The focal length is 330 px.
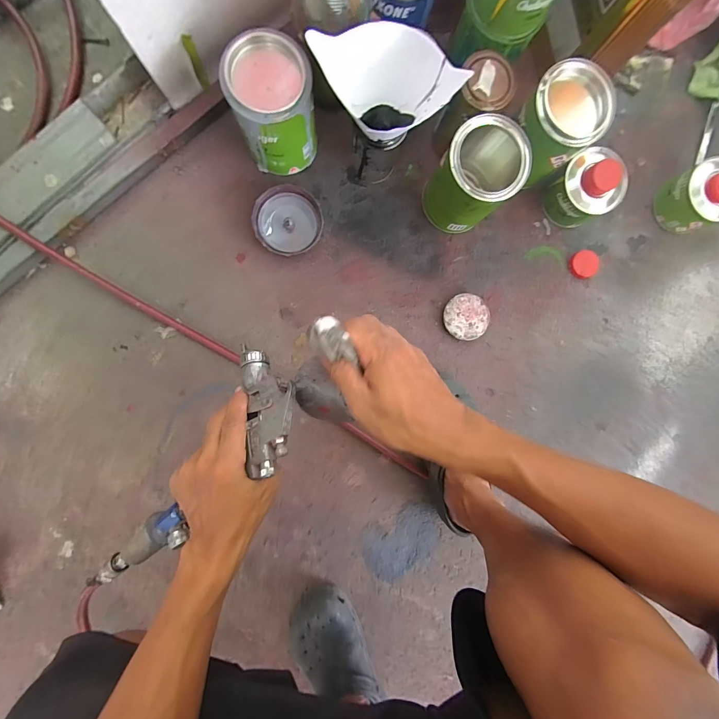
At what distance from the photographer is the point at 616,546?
0.767ft

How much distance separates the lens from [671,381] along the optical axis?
0.603 metres

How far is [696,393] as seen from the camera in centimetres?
60.5

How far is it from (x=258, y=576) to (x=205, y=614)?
0.321 meters

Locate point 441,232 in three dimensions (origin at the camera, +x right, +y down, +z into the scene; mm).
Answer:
(141, -217, 570)

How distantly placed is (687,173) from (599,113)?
22.9 cm

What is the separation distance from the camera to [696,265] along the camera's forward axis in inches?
24.13

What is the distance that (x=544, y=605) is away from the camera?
23.2 centimetres

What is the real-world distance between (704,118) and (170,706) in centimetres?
110.0

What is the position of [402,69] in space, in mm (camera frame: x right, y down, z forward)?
(55, -366, 421)

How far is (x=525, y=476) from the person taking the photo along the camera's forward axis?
0.248 metres

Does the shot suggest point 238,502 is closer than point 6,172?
Yes

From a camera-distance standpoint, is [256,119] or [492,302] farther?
[492,302]

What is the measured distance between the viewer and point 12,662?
0.562 metres

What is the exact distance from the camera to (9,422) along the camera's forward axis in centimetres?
52.9

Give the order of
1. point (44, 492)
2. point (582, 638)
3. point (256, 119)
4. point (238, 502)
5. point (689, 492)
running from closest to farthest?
1. point (582, 638)
2. point (238, 502)
3. point (256, 119)
4. point (44, 492)
5. point (689, 492)

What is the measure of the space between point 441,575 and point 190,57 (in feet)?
2.924

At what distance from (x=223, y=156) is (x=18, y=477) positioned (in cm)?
61.0

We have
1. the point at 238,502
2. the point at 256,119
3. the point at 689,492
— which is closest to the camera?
the point at 238,502

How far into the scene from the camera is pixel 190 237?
53.3 cm

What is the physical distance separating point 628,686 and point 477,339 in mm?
464

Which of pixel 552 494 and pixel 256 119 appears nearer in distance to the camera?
pixel 552 494

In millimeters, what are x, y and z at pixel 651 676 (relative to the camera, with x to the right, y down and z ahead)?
(137, 148, 155)
